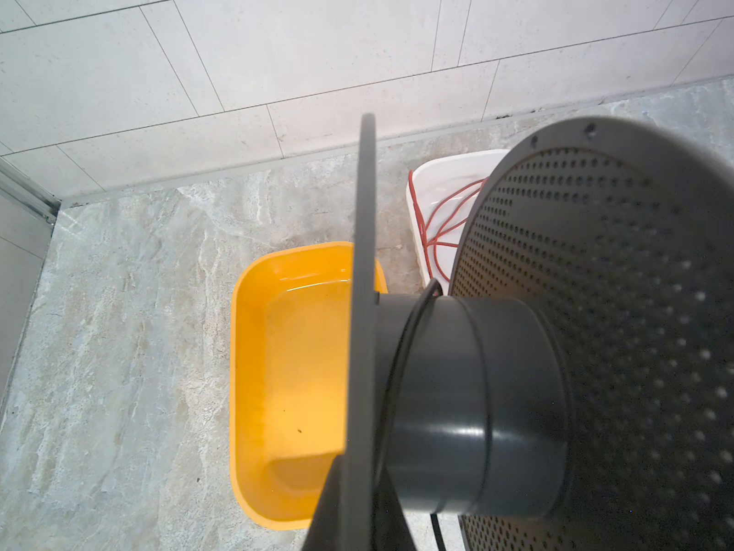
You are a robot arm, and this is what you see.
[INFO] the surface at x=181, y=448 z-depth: 316 mm
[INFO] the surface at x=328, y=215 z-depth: 440 mm
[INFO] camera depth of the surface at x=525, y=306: 114 mm
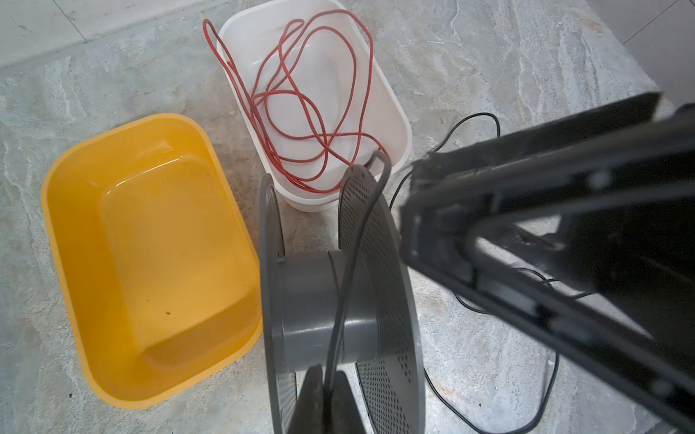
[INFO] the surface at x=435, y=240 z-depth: 64 mm
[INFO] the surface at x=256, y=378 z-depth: 278 mm
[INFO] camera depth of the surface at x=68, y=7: 333 mm
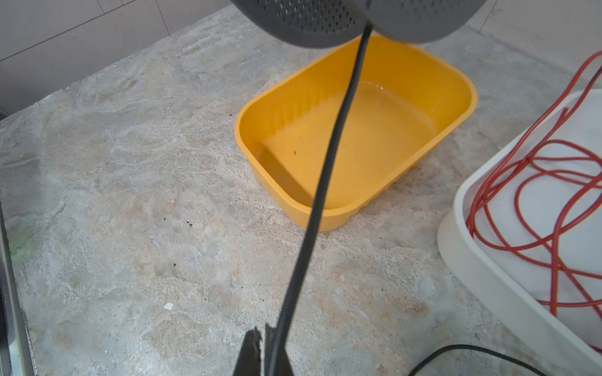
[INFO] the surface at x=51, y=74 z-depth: 431 mm
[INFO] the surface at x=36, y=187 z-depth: 312 mm
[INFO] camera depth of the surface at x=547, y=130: 310 mm
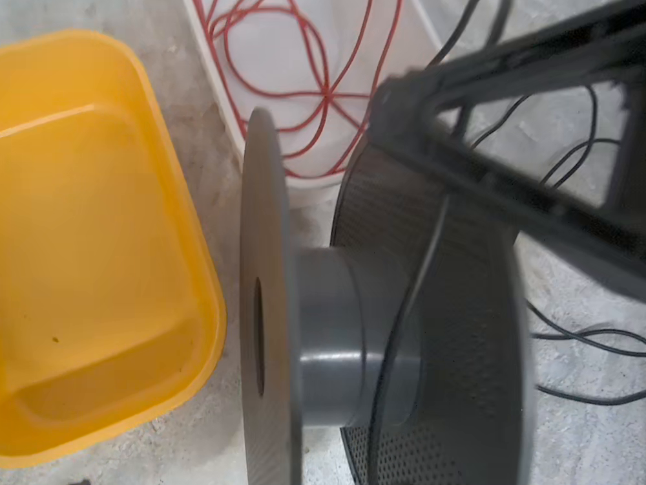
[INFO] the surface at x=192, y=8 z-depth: 297 mm
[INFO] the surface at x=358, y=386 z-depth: 181 mm
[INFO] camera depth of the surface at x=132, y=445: 264 mm
